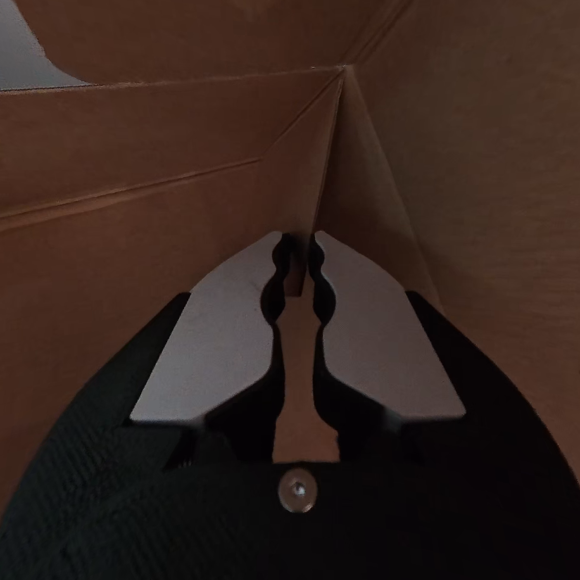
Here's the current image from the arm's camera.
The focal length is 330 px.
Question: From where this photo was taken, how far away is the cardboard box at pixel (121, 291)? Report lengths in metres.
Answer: 0.178 metres

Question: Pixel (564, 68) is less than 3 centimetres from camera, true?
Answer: no

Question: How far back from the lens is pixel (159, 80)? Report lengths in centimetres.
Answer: 9.8 centimetres

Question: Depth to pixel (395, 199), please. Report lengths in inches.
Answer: 4.9 inches

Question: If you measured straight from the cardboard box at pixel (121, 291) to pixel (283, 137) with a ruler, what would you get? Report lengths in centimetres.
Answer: 11.5 centimetres

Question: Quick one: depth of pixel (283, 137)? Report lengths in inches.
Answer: 6.2 inches

